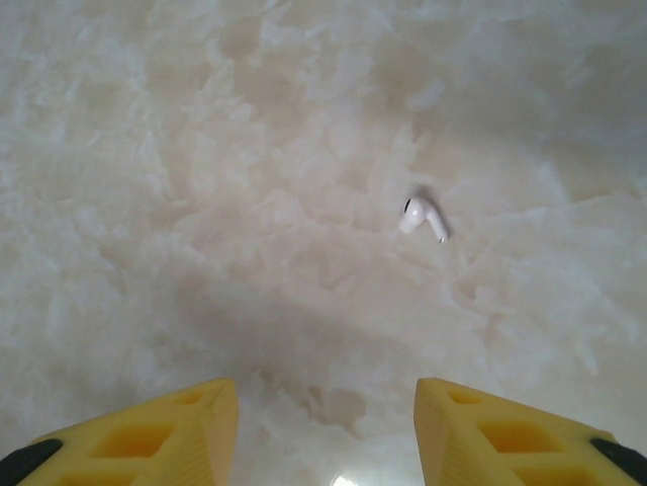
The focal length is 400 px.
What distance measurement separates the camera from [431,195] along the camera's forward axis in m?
0.243

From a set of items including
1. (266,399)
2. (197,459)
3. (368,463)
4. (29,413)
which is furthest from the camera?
(29,413)

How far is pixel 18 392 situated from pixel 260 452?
0.829ft

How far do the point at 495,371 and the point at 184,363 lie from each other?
215 mm

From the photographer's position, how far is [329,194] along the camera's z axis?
267 mm

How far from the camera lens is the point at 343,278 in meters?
0.259

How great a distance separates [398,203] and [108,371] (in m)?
0.268

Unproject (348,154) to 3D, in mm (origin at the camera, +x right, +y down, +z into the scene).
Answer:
(16, -62, 265)

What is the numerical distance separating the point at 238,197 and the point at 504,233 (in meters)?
0.181

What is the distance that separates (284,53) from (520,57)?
0.518 feet

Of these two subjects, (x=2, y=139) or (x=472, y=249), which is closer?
(x=472, y=249)

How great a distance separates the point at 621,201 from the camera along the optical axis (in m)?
0.208

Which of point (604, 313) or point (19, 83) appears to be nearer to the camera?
point (604, 313)

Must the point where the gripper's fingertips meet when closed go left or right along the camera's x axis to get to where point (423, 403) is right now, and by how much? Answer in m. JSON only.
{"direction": "right", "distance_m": 0.021}

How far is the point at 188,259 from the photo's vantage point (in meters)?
0.304

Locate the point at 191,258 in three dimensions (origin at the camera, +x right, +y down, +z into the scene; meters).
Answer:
(-0.101, 0.009, 0.303)

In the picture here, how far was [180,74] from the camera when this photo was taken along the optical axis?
1.060 ft

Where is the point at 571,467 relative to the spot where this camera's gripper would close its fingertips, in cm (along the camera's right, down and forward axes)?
(3.6, -0.3, -3.6)

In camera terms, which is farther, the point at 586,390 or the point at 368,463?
the point at 368,463

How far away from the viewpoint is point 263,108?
29.1 centimetres

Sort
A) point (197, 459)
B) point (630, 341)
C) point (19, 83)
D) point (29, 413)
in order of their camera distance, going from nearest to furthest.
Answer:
1. point (197, 459)
2. point (630, 341)
3. point (29, 413)
4. point (19, 83)

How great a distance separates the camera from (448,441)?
0.071m

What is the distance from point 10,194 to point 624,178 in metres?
0.503

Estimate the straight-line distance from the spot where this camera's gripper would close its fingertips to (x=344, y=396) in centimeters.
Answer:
16.9

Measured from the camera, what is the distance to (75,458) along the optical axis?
0.059 m

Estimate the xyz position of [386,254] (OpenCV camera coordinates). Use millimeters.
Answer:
(39, 5, 250)

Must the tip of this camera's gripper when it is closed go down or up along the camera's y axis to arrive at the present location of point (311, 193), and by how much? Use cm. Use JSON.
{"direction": "up", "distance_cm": 7.2}
